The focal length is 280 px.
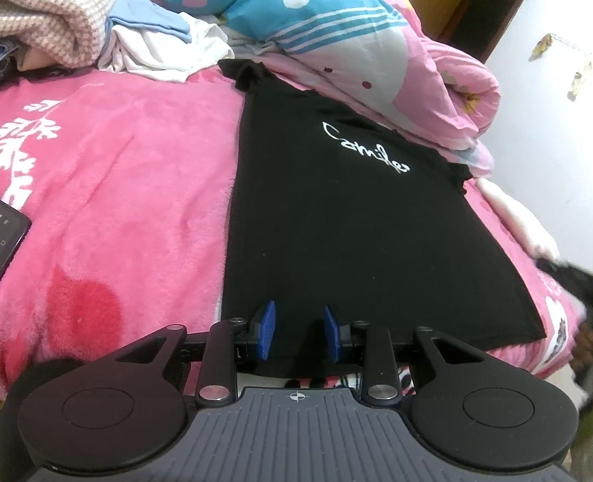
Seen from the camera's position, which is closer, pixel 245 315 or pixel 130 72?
pixel 245 315

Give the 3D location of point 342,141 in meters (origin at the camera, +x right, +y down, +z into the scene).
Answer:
(0.067, -0.144, 0.390)

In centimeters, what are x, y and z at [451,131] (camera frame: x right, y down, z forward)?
(36.3, -25.9, 56.3)

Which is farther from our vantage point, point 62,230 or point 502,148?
point 502,148

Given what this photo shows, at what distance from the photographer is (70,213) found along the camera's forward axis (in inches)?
4.79

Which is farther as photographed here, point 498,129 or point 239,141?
point 498,129

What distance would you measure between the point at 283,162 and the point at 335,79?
411 millimetres

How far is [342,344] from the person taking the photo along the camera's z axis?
99 millimetres

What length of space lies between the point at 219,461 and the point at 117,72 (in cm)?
44.7

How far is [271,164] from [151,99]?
0.536 ft

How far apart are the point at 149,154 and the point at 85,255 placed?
0.340ft

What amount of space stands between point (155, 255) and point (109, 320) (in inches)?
1.75

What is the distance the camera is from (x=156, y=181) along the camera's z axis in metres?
0.17

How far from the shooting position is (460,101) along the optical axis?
0.63 metres

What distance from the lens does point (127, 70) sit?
30.4 centimetres

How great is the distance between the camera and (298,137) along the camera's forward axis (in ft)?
1.04

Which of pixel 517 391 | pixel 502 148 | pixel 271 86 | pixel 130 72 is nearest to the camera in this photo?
pixel 517 391

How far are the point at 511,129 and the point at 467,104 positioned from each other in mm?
1170

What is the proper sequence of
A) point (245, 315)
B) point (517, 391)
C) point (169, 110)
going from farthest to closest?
point (169, 110) > point (245, 315) > point (517, 391)

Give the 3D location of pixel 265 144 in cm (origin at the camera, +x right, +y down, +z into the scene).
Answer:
(-3.1, -9.4, 26.7)

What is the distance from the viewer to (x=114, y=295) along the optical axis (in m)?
0.11

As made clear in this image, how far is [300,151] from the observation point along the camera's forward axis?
0.962ft

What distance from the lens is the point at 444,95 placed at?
0.49m
